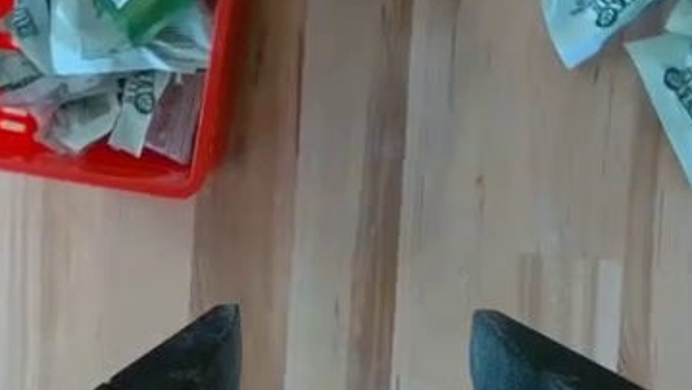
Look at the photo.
I want to know how far the surface at (585, 262) is from the camera. Give it in cm. Just the number. 24.9
is the red basket located at (50, 160) further away than 50 cm from cam
Write 1 for yes and 0 for no. 0
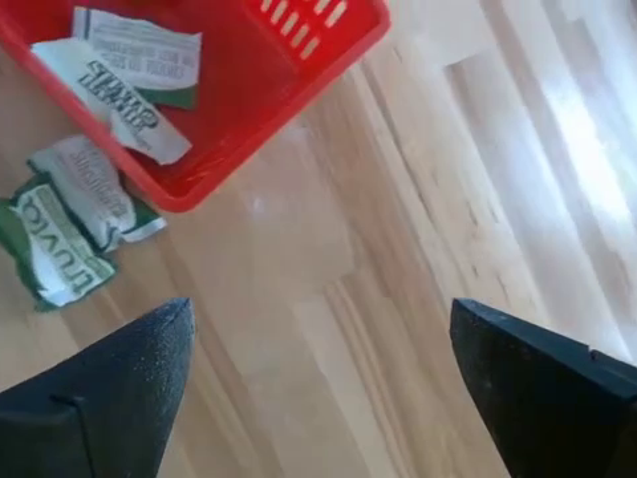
I want to know how far the basket located at (240, 100) is from the camera. Give it in cm. Just the number. 19.7
is the surface at (405, 421) further away than 8.9 cm from cam
Write 1 for yes and 0 for no. 1
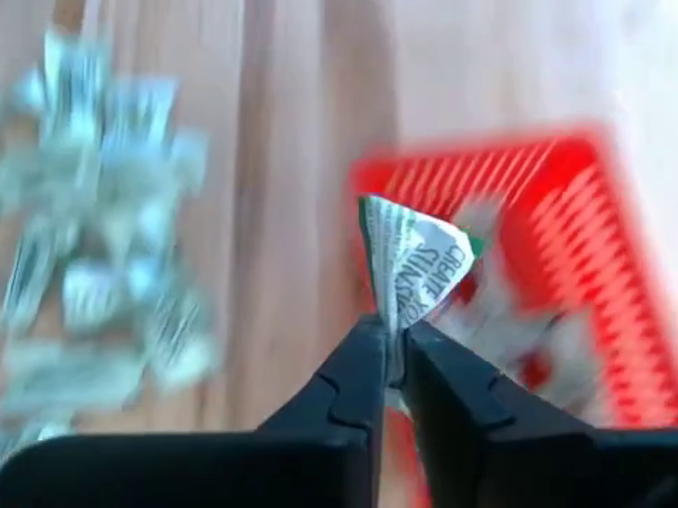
I want to know how far the red basket located at (589, 268) is from the camera. Give it in cm. Just the number. 20.0
is the surface at (461, 426) further away than 5.2 cm from cam
Write 1 for yes and 0 for no. 1
